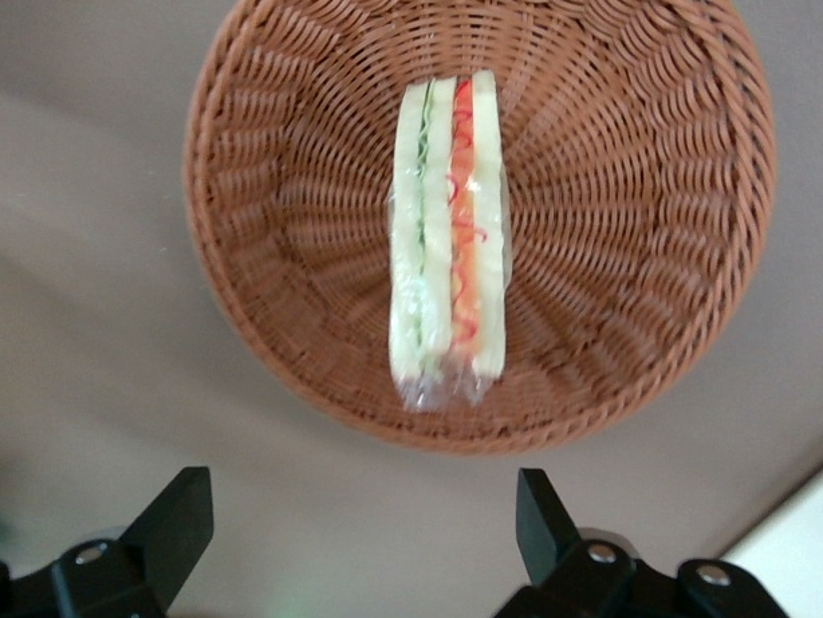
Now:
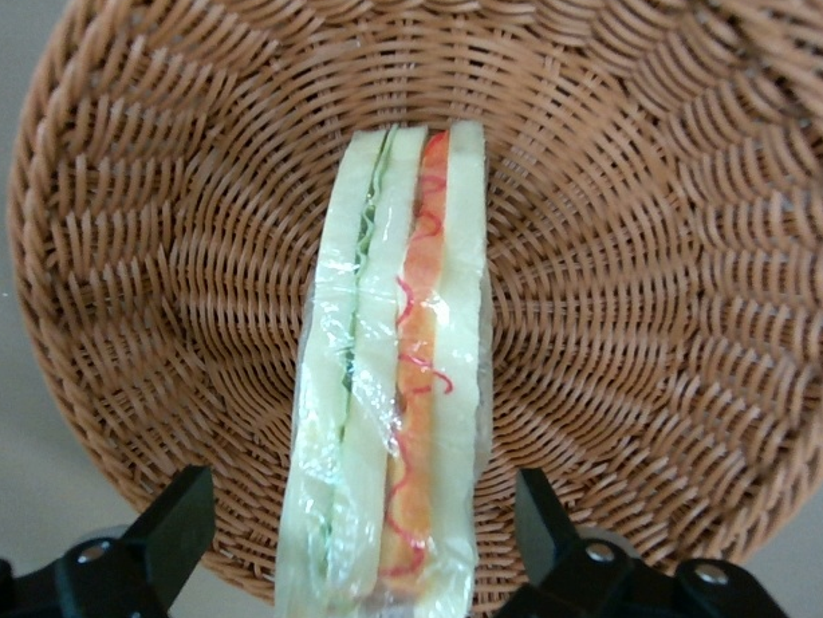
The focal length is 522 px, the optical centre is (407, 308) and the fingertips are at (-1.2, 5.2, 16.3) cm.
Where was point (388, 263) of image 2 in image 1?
[439, 167]
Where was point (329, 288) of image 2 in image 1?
[403, 187]
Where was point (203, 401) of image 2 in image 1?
[311, 304]
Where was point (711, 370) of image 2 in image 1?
[673, 221]
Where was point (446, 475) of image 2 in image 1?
[487, 288]
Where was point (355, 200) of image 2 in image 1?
[413, 131]
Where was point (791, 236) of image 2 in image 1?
[703, 109]
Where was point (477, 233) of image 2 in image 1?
[496, 143]
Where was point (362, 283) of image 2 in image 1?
[424, 181]
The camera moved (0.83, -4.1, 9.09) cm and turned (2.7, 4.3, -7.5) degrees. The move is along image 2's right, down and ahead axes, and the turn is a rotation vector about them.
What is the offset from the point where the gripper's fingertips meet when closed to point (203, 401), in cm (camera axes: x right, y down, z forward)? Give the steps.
In image 1: (311, 304)
Lens distortion: small
With the camera's turn undone = (311, 304) rotated by (-2.7, -4.3, 7.5) degrees = (270, 313)
Shift in y = 313 − 401 = -88 px
Pixels from centre = 313 − 308 = 5 px
Depth = (focal length × move down − pixels from centre × move ahead) ÷ shift = (522 × (-4.1) − 5 × 9.09) ÷ (-88) = (-2140.2 − 45.45) ÷ (-88) = -2185.65 ÷ (-88) = 24.8 cm
Right of the camera = (x − centre x) × depth ÷ focal length = (203 − 407) × 24.8 ÷ 522 = -9.7 cm
Down from the camera = (y − centre y) × depth ÷ focal length = (401 − 308) × 24.8 ÷ 522 = 4.4 cm
From the fingertips = (right, down, depth) − fingertips = (-9.7, 4.4, 24.8) − (-1.2, 5.2, 16.3) = (-8.5, -0.8, 8.5) cm
Between the fingers? no
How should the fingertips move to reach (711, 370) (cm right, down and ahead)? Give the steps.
In image 1: (673, 221)
Lens distortion: small
With the camera's turn undone = (673, 221) rotated by (-2.7, -4.3, 7.5) degrees = (631, 280)
Shift in y = 280 − 370 = -90 px
Pixels from centre = 280 − 308 = -28 px
Depth = (focal length × move down − pixels from centre × move ahead) ÷ shift = (522 × (-4.1) − (-28) × 9.09) ÷ (-90) = (-2140.2 − (-254.52)) ÷ (-90) = -1885.68 ÷ (-90) = 21.0 cm
Right of the camera = (x − centre x) × depth ÷ focal length = (711 − 407) × 21.0 ÷ 522 = 12.2 cm
Down from the camera = (y − centre y) × depth ÷ focal length = (370 − 308) × 21.0 ÷ 522 = 2.5 cm
From the fingertips = (right, down, depth) − fingertips = (12.2, 2.5, 21.0) − (-1.2, 5.2, 16.3) = (13.4, -2.7, 4.7) cm
Between the fingers? no
